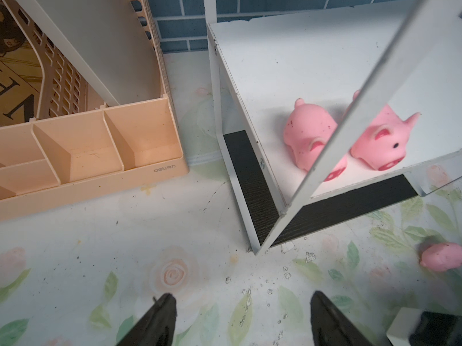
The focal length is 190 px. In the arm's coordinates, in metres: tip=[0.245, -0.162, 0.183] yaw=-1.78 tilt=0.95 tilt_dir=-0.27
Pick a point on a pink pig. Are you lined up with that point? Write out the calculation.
Pink pig: pixel (311, 125)
Spot straight below the gripper: (231, 294)
Gap right in the picture: about 0.038 m
Gap up in the picture: about 0.081 m
Picture right, in the arm's axes = (cos(yaw), sin(yaw)) = (cos(-1.78), sin(-1.78)) = (-0.208, -0.978)
Picture up, in the arm's axes = (-sin(yaw), cos(yaw)) = (0.978, -0.208)
Move = gap right * picture right + gap up * picture up = 0.038 * (-0.208, -0.978) + 0.081 * (0.978, -0.208) = (0.071, -0.054) m
Target = tip + move = (0.245, -0.162) + (0.071, -0.054) = (0.316, -0.216) m
Distance to move = sqrt(0.071^2 + (-0.054)^2) = 0.089 m
Lined up (within 0.02 m)? 0.089 >= 0.02, so no
